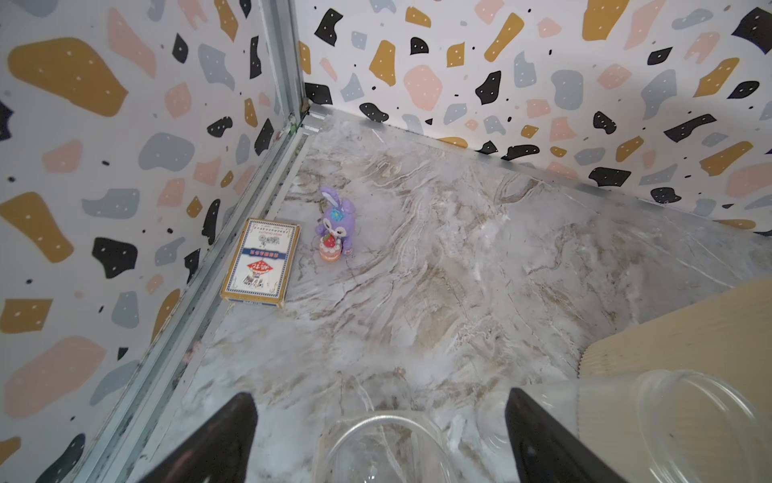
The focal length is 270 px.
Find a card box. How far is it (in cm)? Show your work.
Location: (262, 260)
Edges: (251, 302), (269, 221)
Span in pixels = √((269 − 251)² + (302 − 221)²) = 83 px
Physical span ≈ 8.8 cm
Depth = focal length × physical span ÷ span in pixels = 270 × 8.8 ÷ 83 = 28.6 cm
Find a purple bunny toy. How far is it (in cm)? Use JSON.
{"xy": [334, 227], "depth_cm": 29.1}
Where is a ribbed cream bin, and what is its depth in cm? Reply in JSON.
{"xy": [689, 326], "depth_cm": 20.0}
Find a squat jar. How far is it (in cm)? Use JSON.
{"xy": [382, 443], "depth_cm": 24.5}
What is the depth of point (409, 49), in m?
0.342
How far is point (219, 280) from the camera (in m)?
0.314
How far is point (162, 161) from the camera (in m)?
0.268
